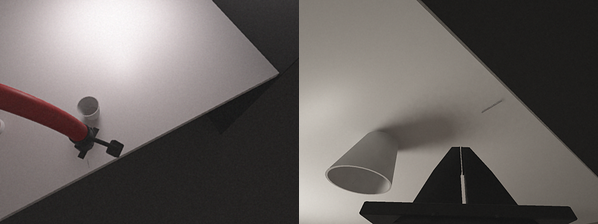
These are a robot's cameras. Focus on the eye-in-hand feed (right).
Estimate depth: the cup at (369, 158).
7.0 inches.

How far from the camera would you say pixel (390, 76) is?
6.6 inches.

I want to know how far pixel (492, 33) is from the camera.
36.9 inches.

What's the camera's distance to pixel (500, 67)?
42.6 inches.

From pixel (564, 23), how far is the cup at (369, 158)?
54.1 inches.

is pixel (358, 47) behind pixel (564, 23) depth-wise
No.

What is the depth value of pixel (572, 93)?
48.1 inches.

